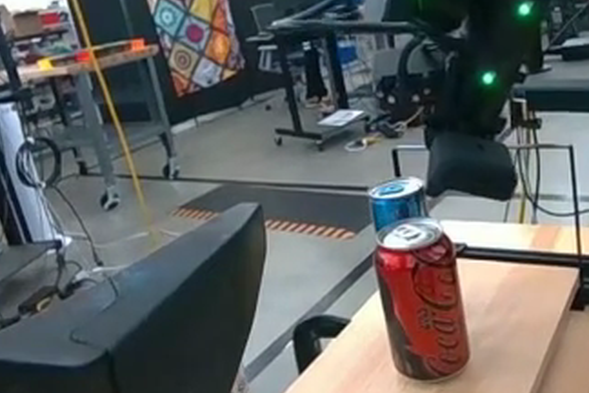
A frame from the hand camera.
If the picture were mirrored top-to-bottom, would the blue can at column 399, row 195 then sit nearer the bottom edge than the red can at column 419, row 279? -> Yes
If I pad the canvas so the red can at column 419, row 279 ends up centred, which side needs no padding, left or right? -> Left
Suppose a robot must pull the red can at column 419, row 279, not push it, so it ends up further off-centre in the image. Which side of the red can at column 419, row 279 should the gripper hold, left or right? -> Right
